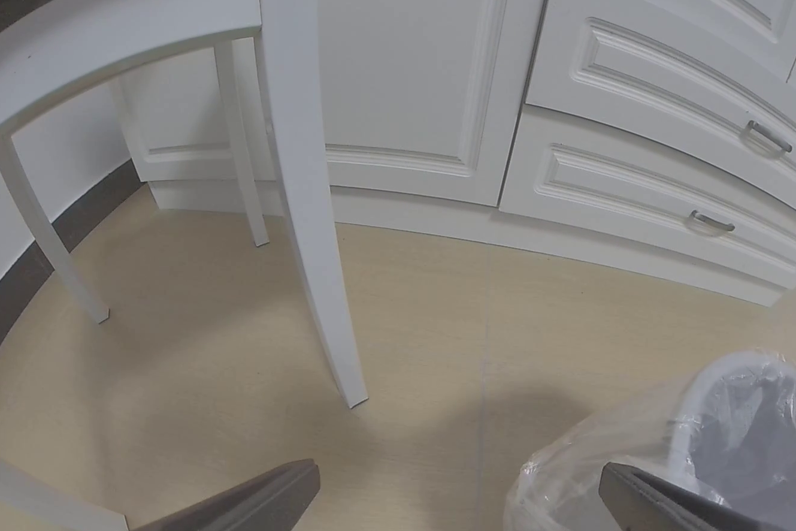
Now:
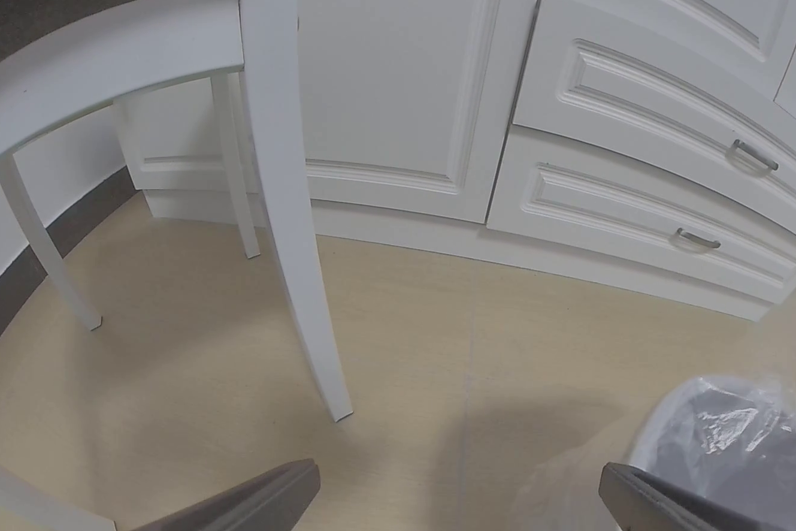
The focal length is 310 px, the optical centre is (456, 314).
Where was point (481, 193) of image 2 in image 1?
[493, 176]
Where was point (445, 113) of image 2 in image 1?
[457, 94]
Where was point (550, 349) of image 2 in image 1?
[566, 333]
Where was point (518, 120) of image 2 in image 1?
[531, 100]
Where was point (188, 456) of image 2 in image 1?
[200, 447]
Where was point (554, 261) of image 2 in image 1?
[568, 245]
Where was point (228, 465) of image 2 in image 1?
[241, 455]
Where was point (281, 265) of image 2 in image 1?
[297, 241]
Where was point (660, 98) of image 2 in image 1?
[674, 78]
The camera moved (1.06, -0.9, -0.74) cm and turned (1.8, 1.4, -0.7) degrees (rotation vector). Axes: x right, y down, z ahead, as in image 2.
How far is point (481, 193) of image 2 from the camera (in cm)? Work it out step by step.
Same point in image 1: (493, 176)
Lens distortion: too large to triangulate
Depth by eye ~ 48.4 cm
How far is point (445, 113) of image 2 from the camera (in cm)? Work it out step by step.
Same point in image 1: (457, 94)
Lens distortion: too large to triangulate
Depth by eye ~ 39.5 cm
